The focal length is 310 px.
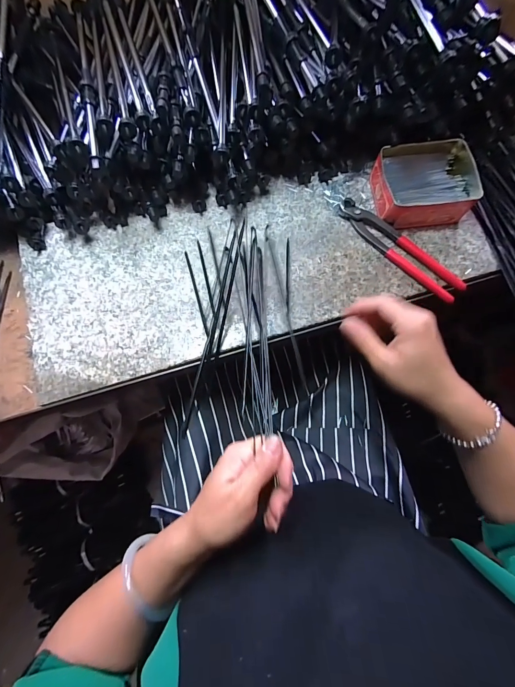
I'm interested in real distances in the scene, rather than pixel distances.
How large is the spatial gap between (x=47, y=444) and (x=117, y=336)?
525 millimetres

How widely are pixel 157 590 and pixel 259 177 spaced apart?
0.477 m

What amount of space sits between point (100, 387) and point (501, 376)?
1.251 metres

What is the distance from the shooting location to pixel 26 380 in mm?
411

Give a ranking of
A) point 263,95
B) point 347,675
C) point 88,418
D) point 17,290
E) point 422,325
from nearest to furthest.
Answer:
1. point 347,675
2. point 422,325
3. point 263,95
4. point 17,290
5. point 88,418

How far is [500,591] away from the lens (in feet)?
0.787

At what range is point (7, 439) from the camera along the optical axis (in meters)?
0.619

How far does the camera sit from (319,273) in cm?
42.2

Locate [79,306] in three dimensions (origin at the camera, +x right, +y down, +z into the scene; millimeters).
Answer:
(-239, -50, 414)

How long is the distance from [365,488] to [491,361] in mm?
919

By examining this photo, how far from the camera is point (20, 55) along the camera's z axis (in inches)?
17.72

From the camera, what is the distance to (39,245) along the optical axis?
43.0 cm

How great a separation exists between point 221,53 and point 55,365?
1.576 feet

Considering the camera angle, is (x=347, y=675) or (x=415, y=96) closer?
(x=347, y=675)

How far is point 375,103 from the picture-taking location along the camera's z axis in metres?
0.367

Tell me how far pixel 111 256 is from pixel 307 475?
1.361 feet

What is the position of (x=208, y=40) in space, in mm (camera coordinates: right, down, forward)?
(-69, -427, 433)

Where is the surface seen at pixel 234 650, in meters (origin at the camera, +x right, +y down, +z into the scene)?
(-0.015, 0.203, 0.203)

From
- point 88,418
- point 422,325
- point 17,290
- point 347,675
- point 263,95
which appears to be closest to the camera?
point 347,675

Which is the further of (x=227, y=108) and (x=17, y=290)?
(x=17, y=290)

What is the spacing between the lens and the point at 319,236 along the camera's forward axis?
437 mm

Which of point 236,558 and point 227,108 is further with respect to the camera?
point 227,108

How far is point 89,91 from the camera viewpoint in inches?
14.68
